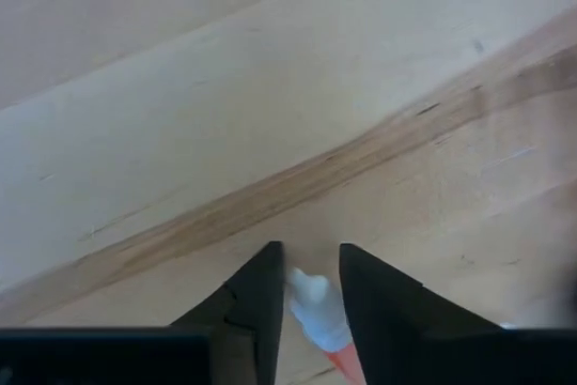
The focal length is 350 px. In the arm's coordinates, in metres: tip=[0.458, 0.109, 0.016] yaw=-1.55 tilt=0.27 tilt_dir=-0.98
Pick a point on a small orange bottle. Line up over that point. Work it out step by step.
Small orange bottle: at (317, 320)
Where the gripper would land: (312, 255)
Gap right in the image ≈ 0.000 m
Gap up in the image ≈ -0.017 m
Image right, in the arm's axes = (cos(yaw), sin(yaw)) = (cos(-1.55), sin(-1.55)) = (0.021, -1.000)
Image up, in the arm's axes = (-sin(yaw), cos(yaw)) = (1.000, 0.021)
Move = gap right * image right + gap up * image up = 0.000 * (0.021, -1.000) + (-0.017) * (1.000, 0.021) = (-0.017, 0.000) m
Goal = tip + move = (0.458, 0.109) + (-0.017, 0.000) = (0.441, 0.109) m
Length of the move = sqrt((-0.017)^2 + 0.000^2) = 0.017 m
Lined up to begin with (within 0.02 m)? 0.017 < 0.02, so yes
